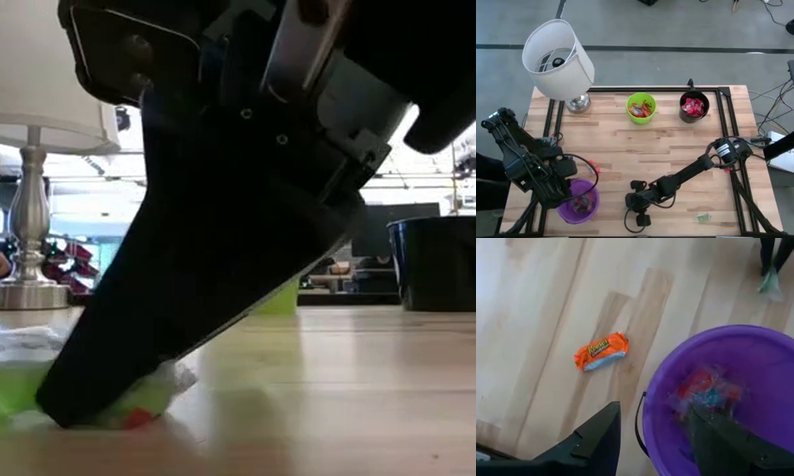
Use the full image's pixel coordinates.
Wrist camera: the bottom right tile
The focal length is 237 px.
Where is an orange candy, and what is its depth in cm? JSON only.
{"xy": [601, 353], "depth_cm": 32.9}
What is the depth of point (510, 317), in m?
0.355
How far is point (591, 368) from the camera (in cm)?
33.6
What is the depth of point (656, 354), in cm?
33.9
